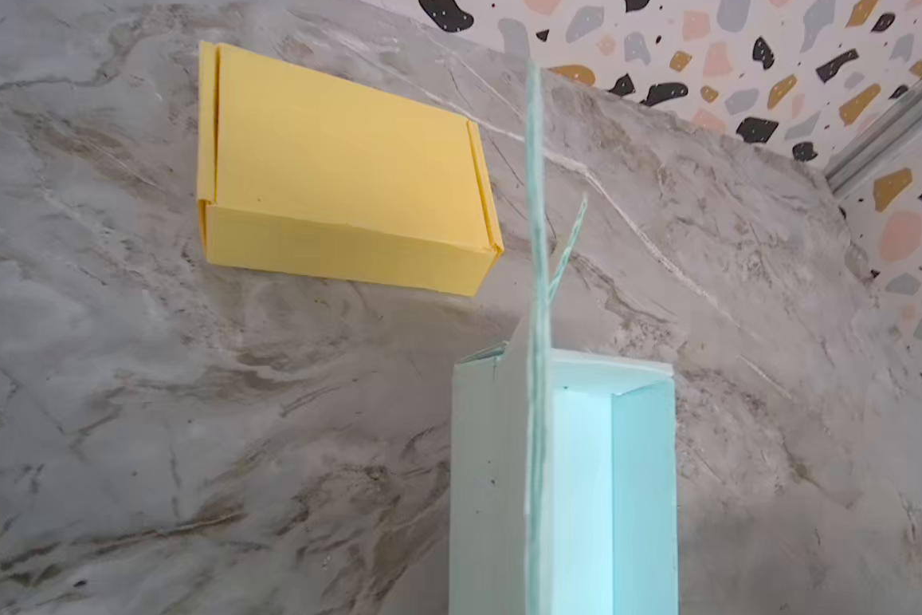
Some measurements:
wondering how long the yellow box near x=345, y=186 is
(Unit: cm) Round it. 15 cm.
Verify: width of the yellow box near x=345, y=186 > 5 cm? Yes.
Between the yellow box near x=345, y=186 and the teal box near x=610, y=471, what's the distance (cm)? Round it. 20 cm.
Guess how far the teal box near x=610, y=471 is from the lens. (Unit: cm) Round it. 28 cm.
